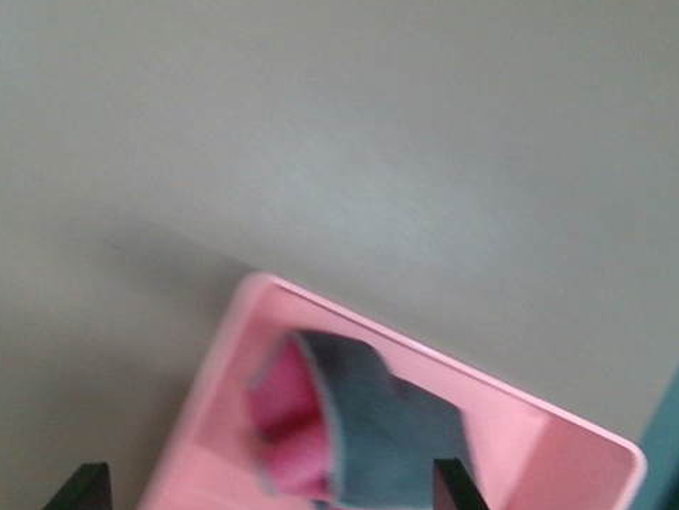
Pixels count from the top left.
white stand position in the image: Not found
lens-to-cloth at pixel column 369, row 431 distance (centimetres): 34
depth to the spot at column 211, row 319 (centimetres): 40
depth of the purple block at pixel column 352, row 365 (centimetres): No purple block in view
